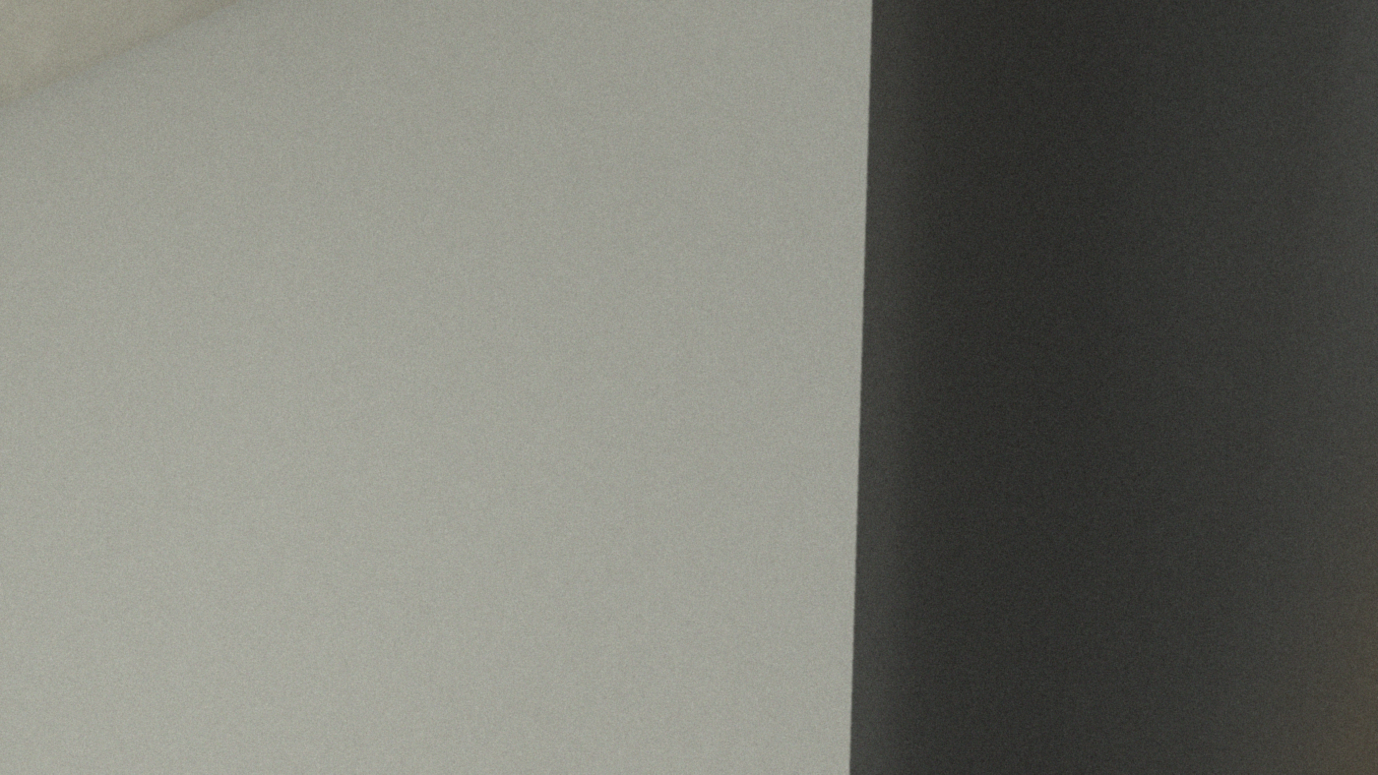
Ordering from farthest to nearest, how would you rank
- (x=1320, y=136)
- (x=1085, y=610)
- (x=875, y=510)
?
(x=875, y=510), (x=1085, y=610), (x=1320, y=136)

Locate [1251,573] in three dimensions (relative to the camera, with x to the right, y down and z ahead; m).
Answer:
(0.044, 0.014, 0.146)

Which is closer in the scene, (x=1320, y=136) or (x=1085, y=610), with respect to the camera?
(x=1320, y=136)

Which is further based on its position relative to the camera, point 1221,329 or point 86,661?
point 86,661

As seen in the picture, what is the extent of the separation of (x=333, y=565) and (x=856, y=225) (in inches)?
36.73

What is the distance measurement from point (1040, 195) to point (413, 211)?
2.512 m

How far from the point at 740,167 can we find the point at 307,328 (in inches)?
27.33

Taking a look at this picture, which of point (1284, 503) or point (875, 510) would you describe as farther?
point (875, 510)

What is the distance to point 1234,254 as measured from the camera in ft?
0.434

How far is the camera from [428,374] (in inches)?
90.44

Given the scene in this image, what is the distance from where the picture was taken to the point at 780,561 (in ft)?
6.651

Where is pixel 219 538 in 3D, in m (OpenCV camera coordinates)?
(-0.509, 0.164, 2.047)

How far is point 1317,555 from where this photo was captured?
0.478 feet

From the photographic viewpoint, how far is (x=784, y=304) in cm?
243.0

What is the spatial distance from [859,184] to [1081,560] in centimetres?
255.6

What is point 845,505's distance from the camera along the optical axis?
2105mm

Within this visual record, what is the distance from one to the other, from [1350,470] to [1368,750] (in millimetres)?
30

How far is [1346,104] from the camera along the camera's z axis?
0.124 meters

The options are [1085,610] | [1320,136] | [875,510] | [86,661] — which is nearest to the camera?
[1320,136]

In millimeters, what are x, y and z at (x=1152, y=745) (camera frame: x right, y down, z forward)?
(39, 30, 159)

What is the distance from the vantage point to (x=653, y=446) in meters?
2.187

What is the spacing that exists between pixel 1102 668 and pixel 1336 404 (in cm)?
3.2

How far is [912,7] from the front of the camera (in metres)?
0.144
